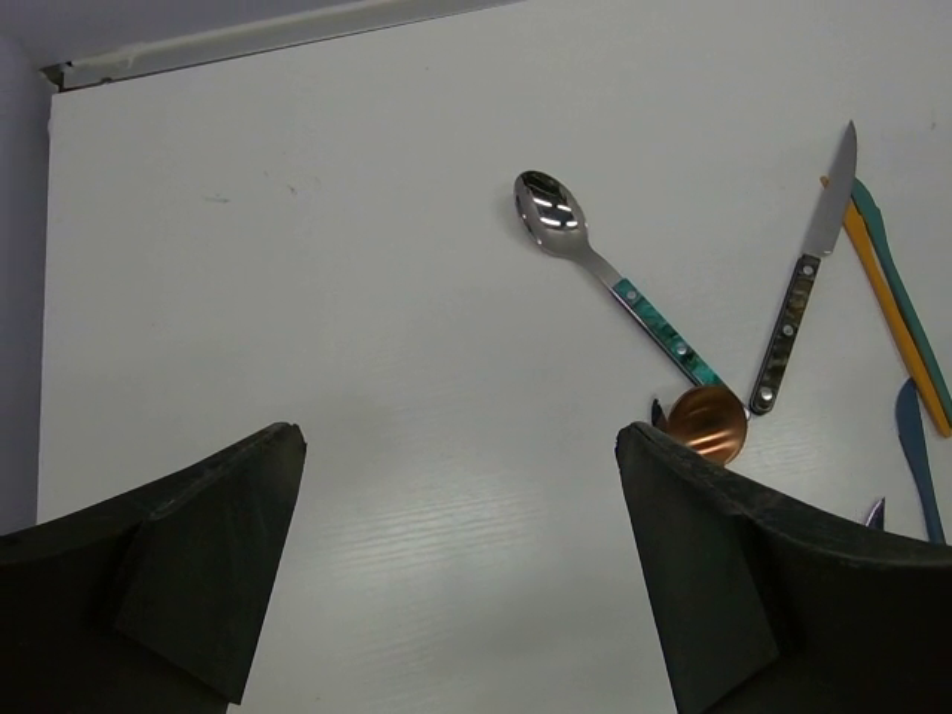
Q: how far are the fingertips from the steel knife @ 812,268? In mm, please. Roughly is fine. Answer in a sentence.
The separation between the fingertips and the steel knife @ 812,268 measures 327 mm.
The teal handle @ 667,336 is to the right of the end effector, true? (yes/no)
Yes
